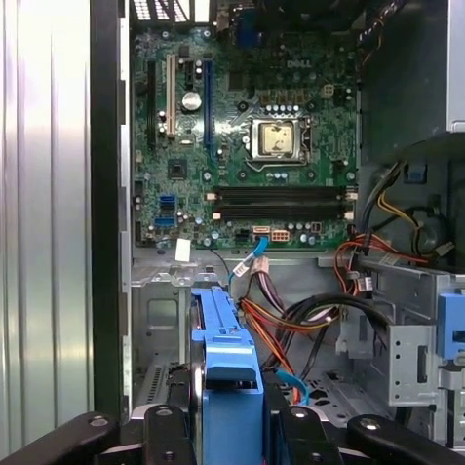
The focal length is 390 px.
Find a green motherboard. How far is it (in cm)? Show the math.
Location: (244, 131)
Opposite edges: (244, 48), (244, 247)
Span in pixels = 247 − 48 = 199 px
Physical span ≈ 21.9 cm
Distance from the camera = focal length × physical span / span in pixels = 390 × 21.9 / 199 = 42.9 cm
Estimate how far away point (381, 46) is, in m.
0.381
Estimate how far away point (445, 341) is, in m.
0.273
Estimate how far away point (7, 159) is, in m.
0.449
